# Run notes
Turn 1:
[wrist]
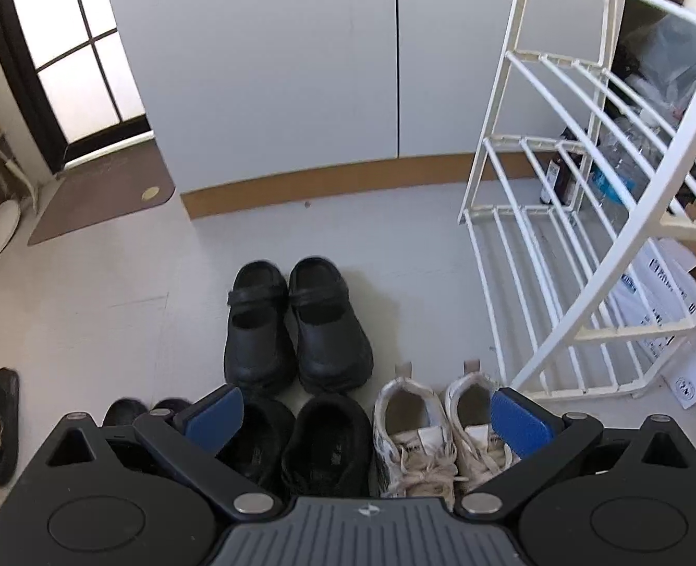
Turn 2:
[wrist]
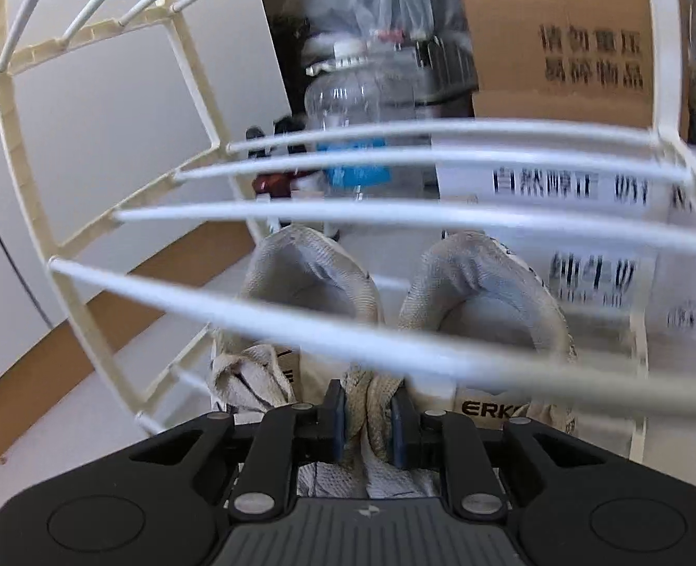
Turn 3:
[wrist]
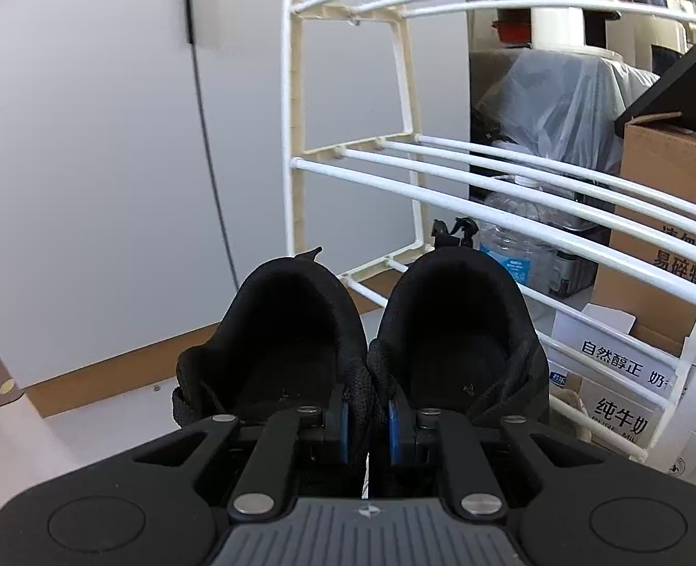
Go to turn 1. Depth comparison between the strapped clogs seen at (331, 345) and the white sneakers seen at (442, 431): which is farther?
strapped clogs
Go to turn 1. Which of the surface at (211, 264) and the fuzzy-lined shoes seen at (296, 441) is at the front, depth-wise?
fuzzy-lined shoes seen at (296, 441)
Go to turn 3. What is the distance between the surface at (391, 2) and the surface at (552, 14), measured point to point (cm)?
58.9
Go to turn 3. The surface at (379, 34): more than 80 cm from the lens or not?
no
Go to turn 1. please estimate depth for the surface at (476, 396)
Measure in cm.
47.6
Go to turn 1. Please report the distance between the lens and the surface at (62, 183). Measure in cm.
113.2
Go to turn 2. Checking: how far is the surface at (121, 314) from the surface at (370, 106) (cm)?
46.7
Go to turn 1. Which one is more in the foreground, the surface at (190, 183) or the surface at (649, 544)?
surface at (649, 544)
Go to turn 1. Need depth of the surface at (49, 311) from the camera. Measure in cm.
74.7
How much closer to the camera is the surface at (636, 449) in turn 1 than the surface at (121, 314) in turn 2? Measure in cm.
43.3
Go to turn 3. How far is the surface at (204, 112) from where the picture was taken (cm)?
49.9
